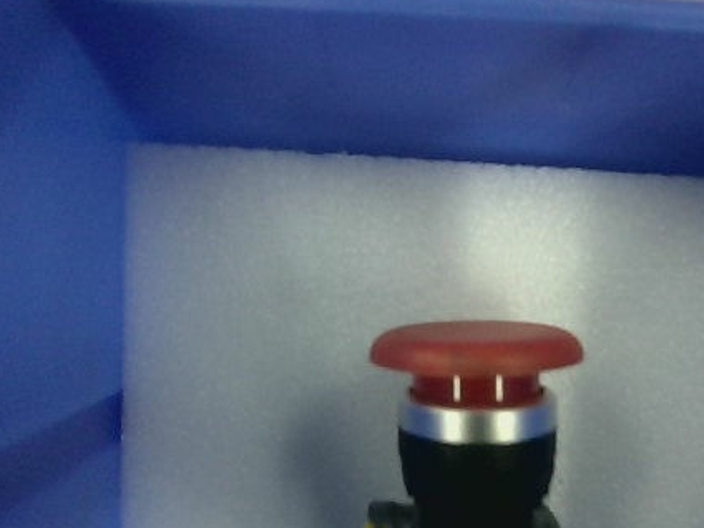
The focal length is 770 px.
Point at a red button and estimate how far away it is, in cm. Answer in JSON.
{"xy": [477, 362], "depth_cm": 12.8}
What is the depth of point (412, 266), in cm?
16.4
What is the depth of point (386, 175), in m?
0.163
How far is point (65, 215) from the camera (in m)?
0.135
